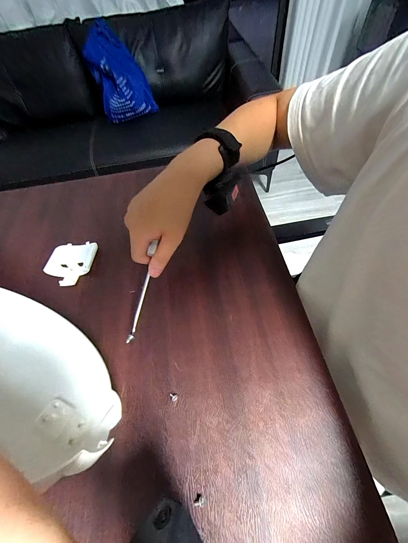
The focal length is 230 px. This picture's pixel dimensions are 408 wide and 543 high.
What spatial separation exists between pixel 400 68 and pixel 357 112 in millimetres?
40

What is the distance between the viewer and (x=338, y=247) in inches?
10.43

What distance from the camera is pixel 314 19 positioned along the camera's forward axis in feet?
4.42

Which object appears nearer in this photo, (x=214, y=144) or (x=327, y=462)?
(x=327, y=462)

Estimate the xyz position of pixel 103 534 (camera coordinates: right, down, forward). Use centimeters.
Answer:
(-9.3, 24.3, 21.0)

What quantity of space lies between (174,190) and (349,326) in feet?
0.84

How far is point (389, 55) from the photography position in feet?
0.69

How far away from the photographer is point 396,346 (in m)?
0.21

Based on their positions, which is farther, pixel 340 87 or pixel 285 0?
pixel 285 0

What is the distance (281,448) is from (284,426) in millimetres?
19

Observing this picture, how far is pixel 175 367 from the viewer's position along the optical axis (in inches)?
11.04

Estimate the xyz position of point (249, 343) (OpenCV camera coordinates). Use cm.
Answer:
(5.6, 9.1, 28.8)

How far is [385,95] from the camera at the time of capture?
207mm

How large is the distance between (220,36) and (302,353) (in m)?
1.70

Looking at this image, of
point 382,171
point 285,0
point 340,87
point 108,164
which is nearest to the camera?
point 382,171

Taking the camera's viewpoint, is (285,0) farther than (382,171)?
Yes

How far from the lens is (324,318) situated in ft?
1.01

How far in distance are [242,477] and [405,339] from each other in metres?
0.20

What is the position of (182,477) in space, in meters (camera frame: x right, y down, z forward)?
(-0.022, 0.203, 0.225)

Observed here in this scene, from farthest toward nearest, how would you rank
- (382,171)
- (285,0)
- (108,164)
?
(285,0)
(108,164)
(382,171)

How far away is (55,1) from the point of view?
1.07 m

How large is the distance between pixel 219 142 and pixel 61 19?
1711 mm

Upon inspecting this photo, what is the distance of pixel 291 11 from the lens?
51.75 inches
